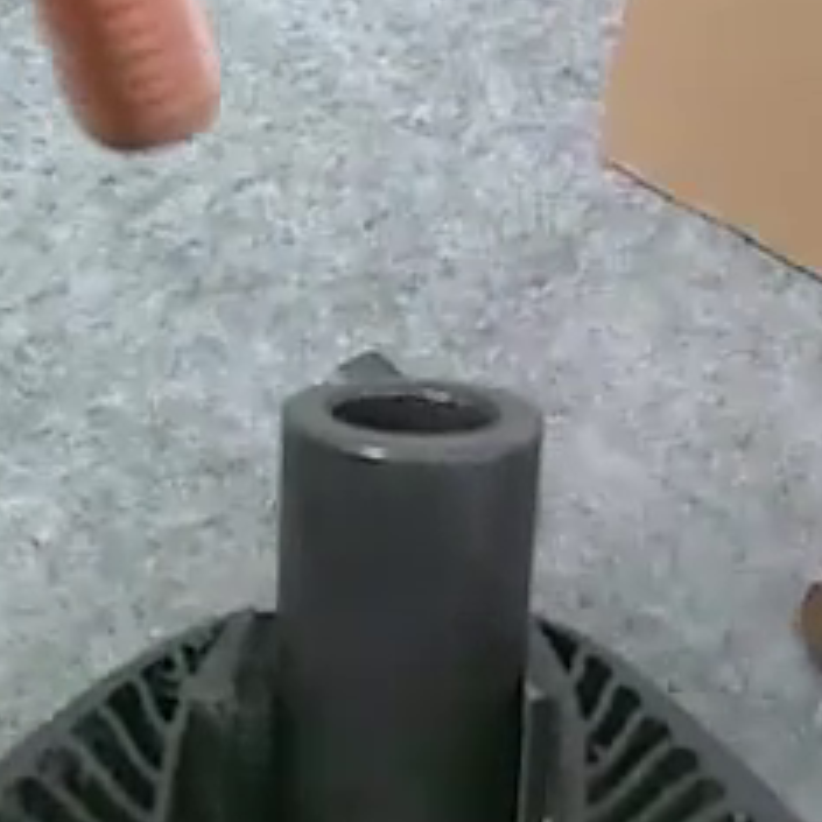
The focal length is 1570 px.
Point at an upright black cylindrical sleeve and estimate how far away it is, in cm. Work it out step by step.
Position in the image: (414, 561)
Edges: (278, 626), (529, 643)
Apparent size = sqrt((529 - 278)^2 + (643 - 626)^2) = 252 px
True size ≈ 1.9 cm
Distance from the camera = focal length * true size / apparent size = 1570 * 1.9 / 252 = 11.8 cm
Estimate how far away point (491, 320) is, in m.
0.305
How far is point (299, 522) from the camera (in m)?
0.119
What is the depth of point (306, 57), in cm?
34.4
